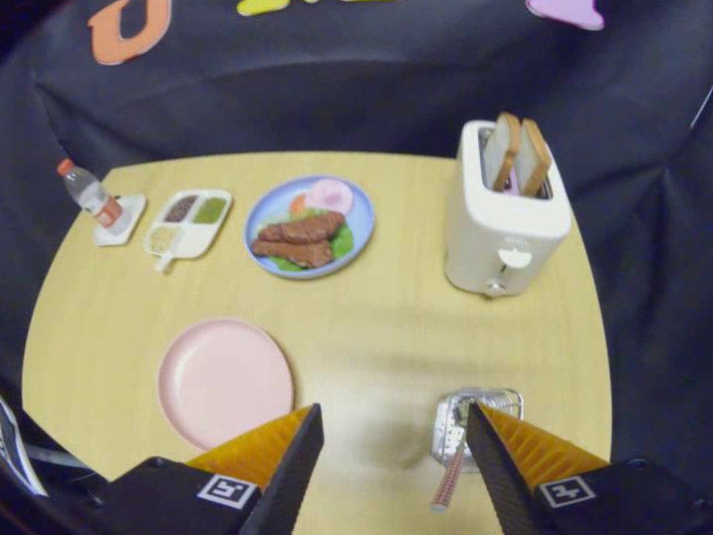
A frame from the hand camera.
For this image, is the camera closer to the divided tray @ (188, 222) or not, when compared with the toaster @ (502, 222)?
=> no
Depth to the table @ (377, 328), please. In centimetres, please.
=> around 41.9 cm
Nearer to camera: the surface at (644, 323), or the pink plate @ (225, 382)?
=> the pink plate @ (225, 382)
Which of the blue food plate @ (309, 227) and the surface at (169, 141) is the camera farther from?
=> the surface at (169, 141)
